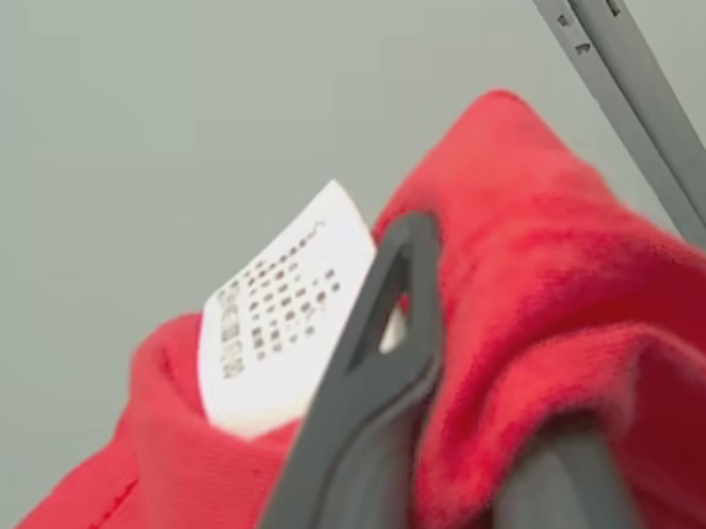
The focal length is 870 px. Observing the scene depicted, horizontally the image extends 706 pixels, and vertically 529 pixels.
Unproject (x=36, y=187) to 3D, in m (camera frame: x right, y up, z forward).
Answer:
(-0.180, 0.045, 0.507)

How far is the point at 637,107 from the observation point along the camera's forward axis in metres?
0.738

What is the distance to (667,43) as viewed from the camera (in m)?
0.751

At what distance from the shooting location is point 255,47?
1.870 ft

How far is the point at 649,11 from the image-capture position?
741mm

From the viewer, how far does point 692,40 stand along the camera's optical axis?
2.514 feet

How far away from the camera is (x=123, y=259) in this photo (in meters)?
0.535

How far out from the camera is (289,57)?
1.908ft

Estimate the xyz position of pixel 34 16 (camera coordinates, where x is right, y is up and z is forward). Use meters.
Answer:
(-0.179, 0.142, 0.499)

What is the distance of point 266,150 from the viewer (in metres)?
0.577

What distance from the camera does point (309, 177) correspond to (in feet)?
1.938
